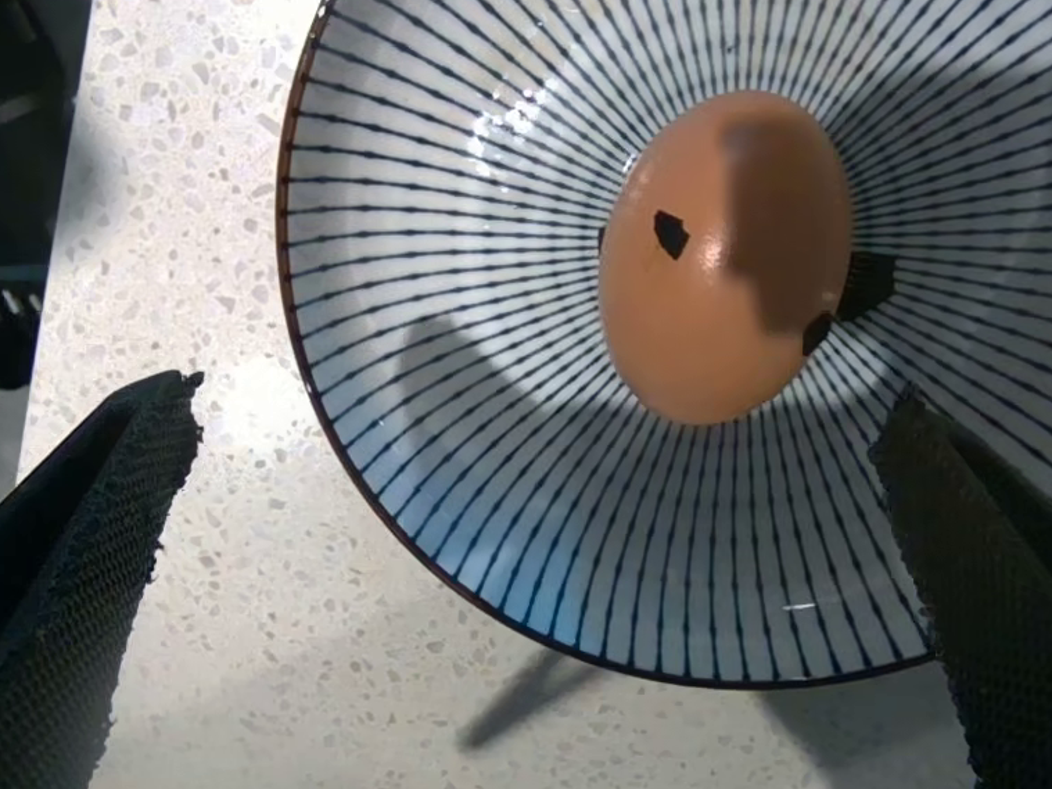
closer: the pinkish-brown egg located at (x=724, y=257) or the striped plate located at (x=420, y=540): The pinkish-brown egg.
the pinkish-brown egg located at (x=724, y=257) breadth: 4.1 cm.
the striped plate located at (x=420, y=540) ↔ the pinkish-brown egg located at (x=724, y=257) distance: 8.6 cm.
